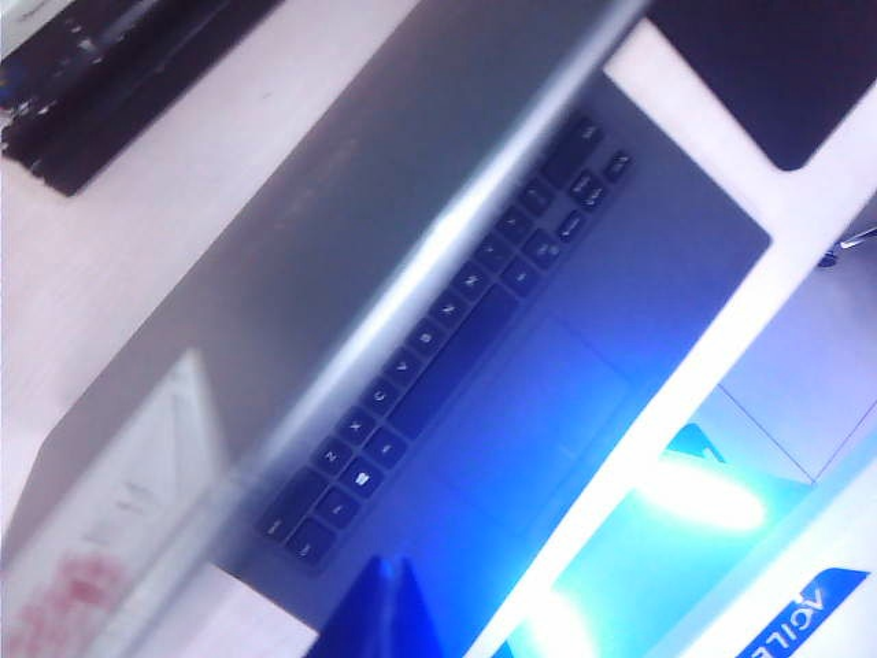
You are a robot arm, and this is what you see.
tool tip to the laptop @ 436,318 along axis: 22cm
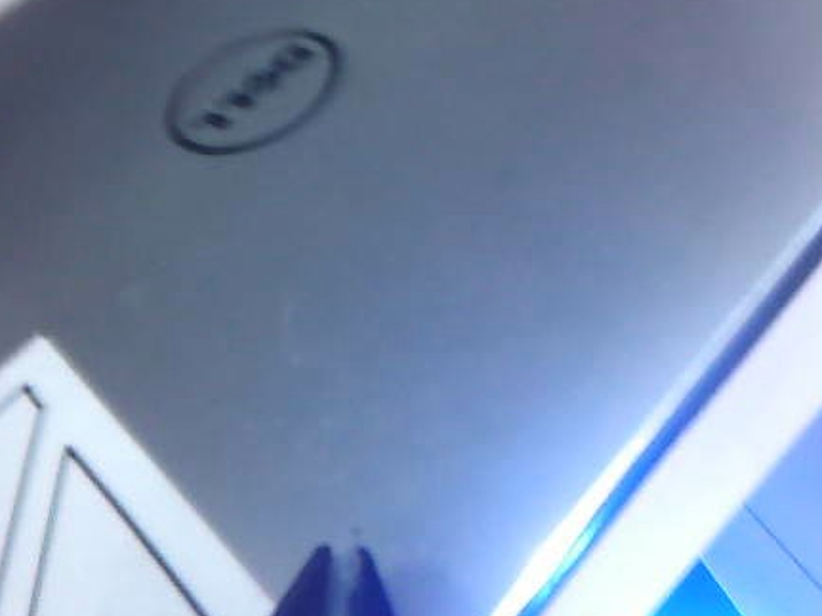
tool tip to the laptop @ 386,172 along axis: 9cm
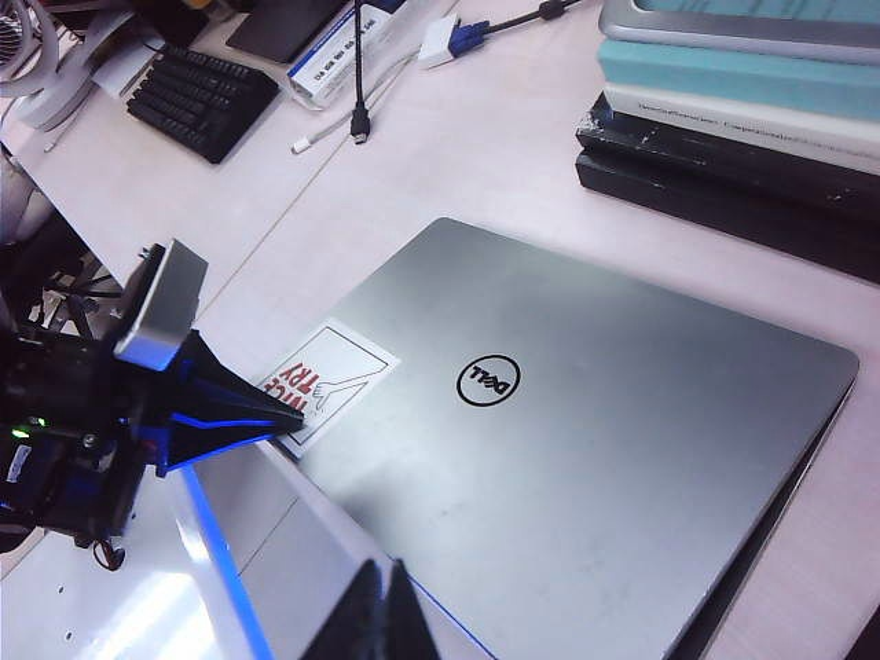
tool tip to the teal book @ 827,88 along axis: 27cm
